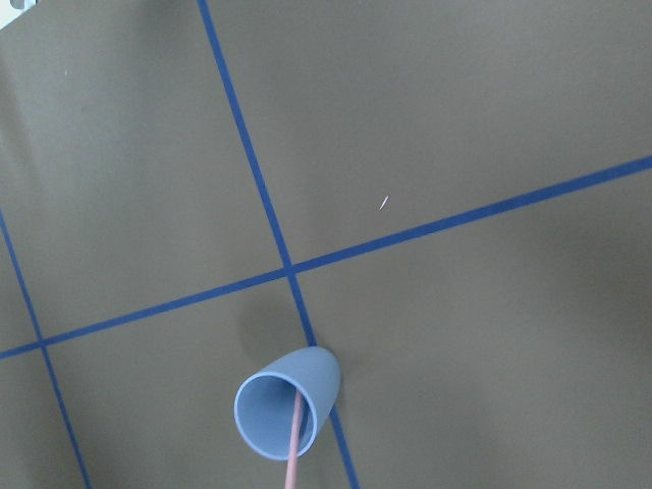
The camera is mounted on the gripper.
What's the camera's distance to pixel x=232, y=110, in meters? ~0.501 m.
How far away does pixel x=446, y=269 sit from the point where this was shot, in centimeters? ~44.4 cm.
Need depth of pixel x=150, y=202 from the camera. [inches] ~21.9 in.
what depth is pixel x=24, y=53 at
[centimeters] ~59.4 cm.
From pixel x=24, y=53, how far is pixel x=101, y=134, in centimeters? ~15.8 cm.
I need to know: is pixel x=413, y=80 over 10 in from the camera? Yes.
